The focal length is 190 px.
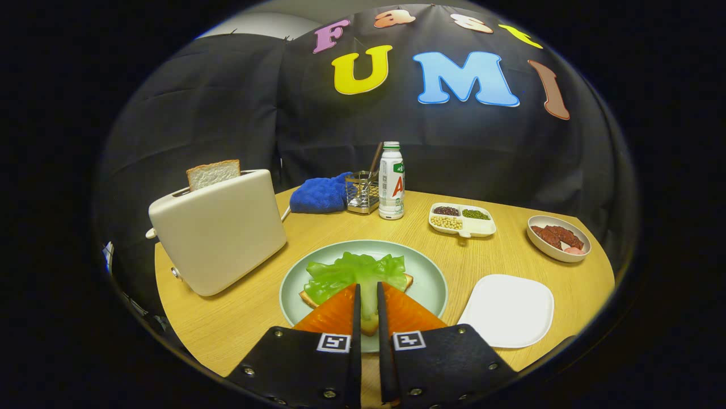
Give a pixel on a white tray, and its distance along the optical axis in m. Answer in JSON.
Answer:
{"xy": [507, 309], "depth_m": 0.152}

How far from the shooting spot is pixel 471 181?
0.554m

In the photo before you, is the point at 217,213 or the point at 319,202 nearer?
the point at 217,213

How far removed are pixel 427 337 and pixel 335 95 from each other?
3.005 ft

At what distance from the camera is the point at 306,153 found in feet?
2.847

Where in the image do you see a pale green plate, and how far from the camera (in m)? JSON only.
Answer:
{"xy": [431, 284], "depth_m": 0.216}

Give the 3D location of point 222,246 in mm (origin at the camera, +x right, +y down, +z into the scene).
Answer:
(-202, 55, 196)

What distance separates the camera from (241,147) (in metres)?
0.794

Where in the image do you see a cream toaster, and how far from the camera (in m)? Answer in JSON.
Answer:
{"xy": [221, 230], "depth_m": 0.194}

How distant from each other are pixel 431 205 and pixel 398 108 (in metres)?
0.418

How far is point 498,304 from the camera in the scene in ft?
0.544

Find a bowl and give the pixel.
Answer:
(558,238)

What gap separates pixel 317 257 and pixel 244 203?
14.3 centimetres

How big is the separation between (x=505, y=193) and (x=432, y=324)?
632 mm

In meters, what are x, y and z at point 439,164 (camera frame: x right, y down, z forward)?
(0.245, -0.187, 0.585)

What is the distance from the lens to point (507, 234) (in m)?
0.339

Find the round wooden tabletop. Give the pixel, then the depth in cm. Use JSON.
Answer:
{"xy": [238, 318], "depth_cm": 15.4}

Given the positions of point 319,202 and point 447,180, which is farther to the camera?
point 447,180

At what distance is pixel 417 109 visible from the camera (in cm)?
54.1

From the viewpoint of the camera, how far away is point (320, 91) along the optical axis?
2.282 ft

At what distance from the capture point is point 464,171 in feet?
1.810

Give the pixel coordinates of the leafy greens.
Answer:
(354, 272)

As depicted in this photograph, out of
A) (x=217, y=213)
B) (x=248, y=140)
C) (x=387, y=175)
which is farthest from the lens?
(x=248, y=140)
